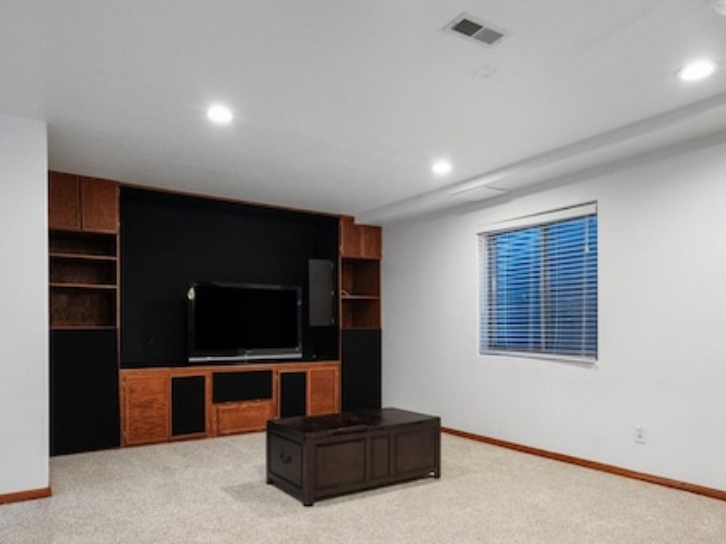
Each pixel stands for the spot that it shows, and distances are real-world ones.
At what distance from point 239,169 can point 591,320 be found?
327cm

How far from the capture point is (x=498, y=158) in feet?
14.9

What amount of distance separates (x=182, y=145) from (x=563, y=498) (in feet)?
12.2

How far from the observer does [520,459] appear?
4.63m

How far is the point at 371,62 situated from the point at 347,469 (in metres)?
2.49

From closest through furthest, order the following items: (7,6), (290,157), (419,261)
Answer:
(7,6) → (290,157) → (419,261)

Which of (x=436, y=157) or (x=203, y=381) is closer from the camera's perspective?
(x=436, y=157)

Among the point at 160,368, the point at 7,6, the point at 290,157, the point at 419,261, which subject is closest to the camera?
the point at 7,6

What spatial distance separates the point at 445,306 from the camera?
5977 millimetres

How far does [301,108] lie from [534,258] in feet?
8.85

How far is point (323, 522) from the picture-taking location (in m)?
3.09

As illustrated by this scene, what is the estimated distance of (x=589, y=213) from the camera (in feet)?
15.0

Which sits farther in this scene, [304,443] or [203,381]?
[203,381]

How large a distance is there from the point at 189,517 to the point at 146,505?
42cm

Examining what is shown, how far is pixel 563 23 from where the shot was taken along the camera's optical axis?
99.0 inches

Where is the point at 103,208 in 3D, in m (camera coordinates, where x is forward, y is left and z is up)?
(5.17, 2.42, 0.58)

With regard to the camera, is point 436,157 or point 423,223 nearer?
point 436,157

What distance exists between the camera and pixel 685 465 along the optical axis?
3.73m

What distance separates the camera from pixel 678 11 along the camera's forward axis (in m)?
2.41

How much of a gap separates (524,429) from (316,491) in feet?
7.75

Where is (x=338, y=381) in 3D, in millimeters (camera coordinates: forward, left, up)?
(6497, 287, -1329)

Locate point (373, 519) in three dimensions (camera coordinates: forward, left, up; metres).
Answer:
(3.14, -0.06, -1.47)

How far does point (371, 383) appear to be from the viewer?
6.78 meters
